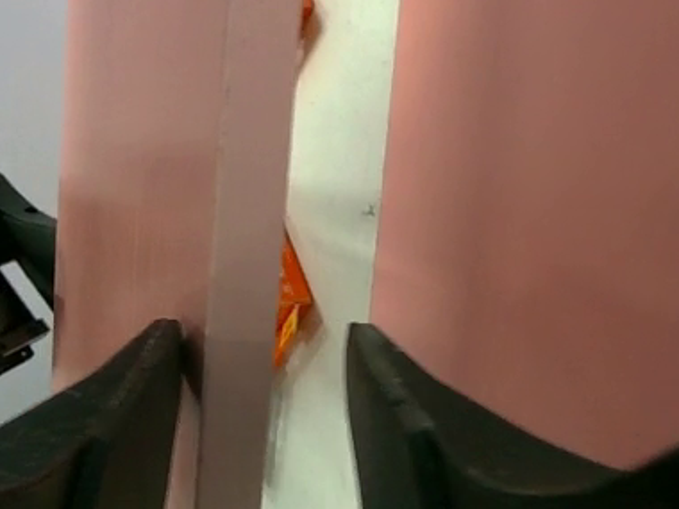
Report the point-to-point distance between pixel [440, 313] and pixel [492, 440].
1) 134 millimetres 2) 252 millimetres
2

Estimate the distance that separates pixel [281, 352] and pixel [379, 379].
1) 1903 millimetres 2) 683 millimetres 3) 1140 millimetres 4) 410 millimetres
4

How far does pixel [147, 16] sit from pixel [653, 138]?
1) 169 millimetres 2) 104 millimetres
1

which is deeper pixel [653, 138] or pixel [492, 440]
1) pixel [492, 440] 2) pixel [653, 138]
2

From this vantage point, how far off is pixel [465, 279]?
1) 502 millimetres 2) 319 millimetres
2

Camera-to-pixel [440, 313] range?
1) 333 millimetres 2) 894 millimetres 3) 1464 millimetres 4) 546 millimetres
1

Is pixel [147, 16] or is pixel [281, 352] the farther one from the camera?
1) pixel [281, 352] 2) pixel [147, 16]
1

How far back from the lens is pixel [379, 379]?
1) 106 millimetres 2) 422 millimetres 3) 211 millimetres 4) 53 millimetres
1

